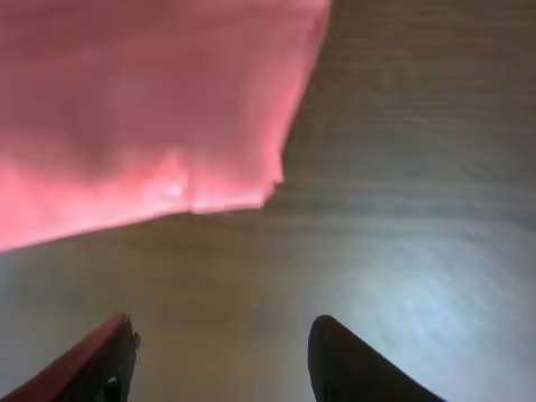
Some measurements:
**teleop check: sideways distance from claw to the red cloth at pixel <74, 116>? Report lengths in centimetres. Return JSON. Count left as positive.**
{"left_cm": 6.4}

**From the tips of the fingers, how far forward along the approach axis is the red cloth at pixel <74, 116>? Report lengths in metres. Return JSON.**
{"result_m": 0.084}

